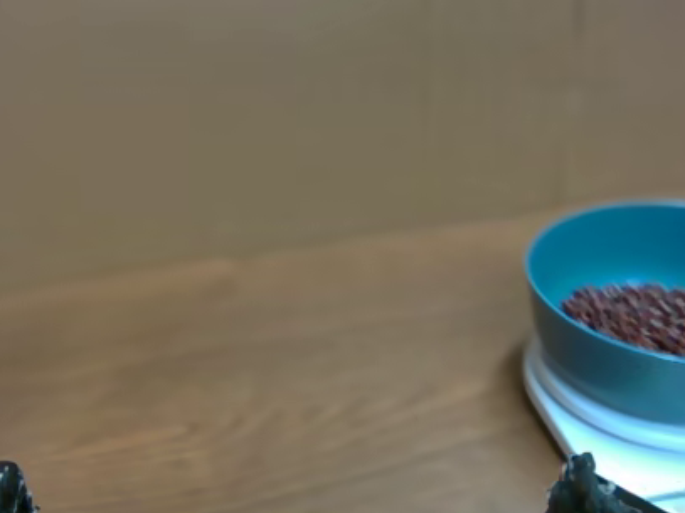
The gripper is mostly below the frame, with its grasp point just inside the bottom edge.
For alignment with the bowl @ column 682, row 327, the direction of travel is right.
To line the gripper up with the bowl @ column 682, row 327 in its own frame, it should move 23 centimeters right and 9 centimeters down.
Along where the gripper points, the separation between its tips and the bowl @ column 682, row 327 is 22 centimeters.
